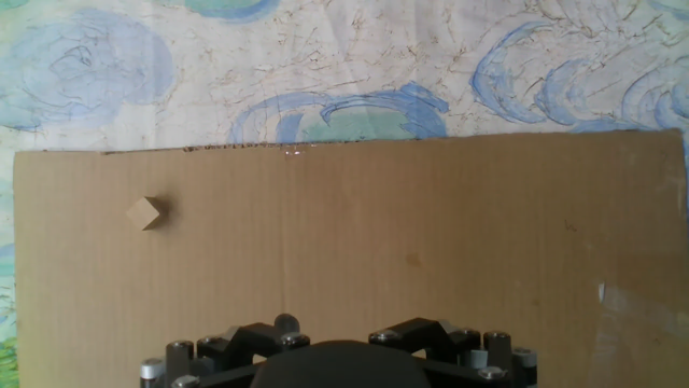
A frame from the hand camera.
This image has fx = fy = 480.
Would a 1 centimetre slot accommodate the tiny light-tan block widthwise? True or false?
false
How far back from the lens is the tiny light-tan block in cm? Say it as you would aloud.
forty centimetres
